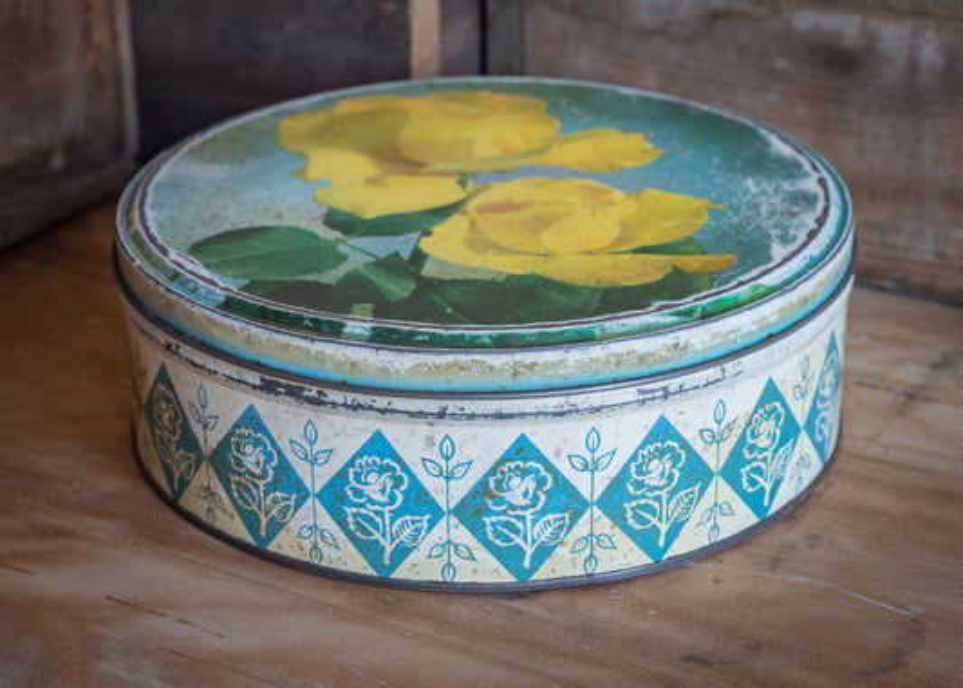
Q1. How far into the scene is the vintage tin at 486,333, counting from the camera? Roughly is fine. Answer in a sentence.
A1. In camera coordinates, the vintage tin at 486,333 has a depth of 567mm.

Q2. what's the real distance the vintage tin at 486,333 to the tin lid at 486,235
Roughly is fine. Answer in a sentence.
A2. As the crow flies, the vintage tin at 486,333 to the tin lid at 486,235 is 68mm.

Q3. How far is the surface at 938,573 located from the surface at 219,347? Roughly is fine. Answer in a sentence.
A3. The surface at 938,573 and the surface at 219,347 are 222mm apart.

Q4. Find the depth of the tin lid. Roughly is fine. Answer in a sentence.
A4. The distance between the lens and the tin lid is 627mm.

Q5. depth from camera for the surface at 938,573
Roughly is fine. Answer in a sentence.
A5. The camera's distance to the surface at 938,573 comes out to 607mm.

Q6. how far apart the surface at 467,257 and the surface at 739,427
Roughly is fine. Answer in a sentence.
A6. The surface at 739,427 lies at a distance from the surface at 467,257 of about 96mm.

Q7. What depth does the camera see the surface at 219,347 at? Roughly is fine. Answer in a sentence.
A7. The surface at 219,347 sits 585mm from the camera.

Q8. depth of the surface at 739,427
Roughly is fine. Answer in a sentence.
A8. From the lens, the surface at 739,427 is about 593mm away.

